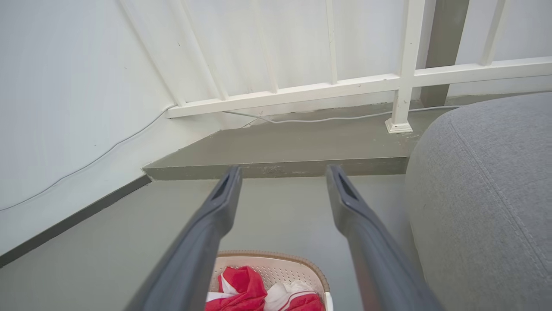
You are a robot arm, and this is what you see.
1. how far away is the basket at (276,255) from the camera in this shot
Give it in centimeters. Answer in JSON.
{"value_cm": 40.2}
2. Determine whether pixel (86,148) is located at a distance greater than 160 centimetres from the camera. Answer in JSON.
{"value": false}
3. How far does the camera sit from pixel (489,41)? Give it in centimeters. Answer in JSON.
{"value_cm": 51.5}
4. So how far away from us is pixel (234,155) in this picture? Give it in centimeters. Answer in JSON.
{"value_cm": 81.2}
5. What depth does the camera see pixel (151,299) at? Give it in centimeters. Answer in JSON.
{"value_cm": 5.2}
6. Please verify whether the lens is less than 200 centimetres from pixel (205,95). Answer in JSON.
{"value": true}
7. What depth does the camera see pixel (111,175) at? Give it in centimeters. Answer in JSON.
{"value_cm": 83.4}
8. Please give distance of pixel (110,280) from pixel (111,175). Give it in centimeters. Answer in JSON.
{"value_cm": 41.4}
